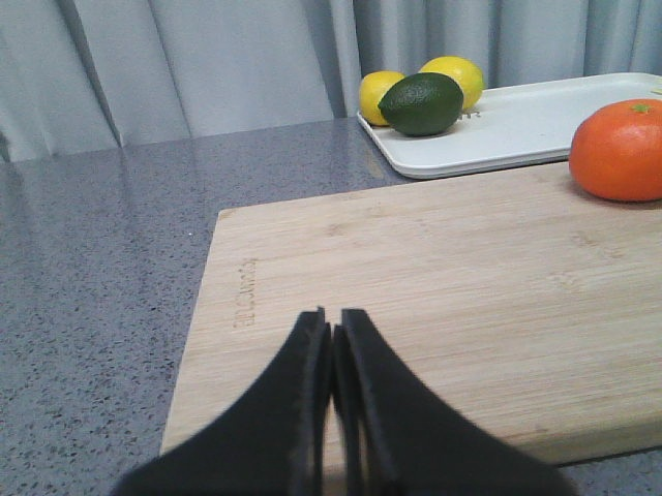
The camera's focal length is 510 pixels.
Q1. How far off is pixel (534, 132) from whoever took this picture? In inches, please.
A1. 20.0 in

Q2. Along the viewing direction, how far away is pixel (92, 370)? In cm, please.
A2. 24.5 cm

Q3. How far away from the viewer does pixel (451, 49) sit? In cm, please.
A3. 68.5 cm

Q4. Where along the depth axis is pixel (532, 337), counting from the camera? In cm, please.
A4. 20.7 cm

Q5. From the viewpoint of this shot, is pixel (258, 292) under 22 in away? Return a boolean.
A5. true

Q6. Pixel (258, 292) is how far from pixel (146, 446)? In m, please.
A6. 0.088 m

